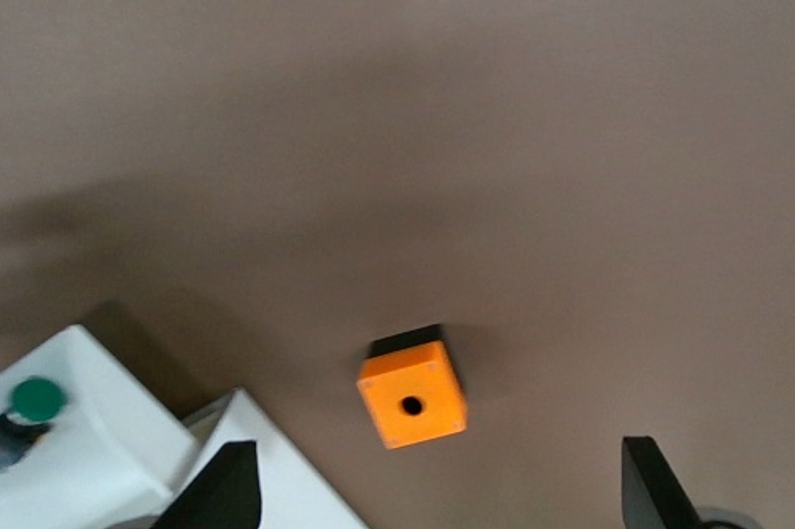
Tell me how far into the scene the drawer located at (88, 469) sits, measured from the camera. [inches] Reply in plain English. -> The range from the camera to the drawer located at (88, 469) is 21.2 inches.
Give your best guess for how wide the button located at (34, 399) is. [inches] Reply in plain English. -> A grasp on the button located at (34, 399) requires a jaw opening of about 1.5 inches.
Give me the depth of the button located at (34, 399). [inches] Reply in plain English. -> The range from the camera to the button located at (34, 399) is 19.3 inches.
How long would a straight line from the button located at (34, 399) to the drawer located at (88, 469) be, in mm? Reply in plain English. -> The segment joining the button located at (34, 399) and the drawer located at (88, 469) has a length of 91 millimeters.
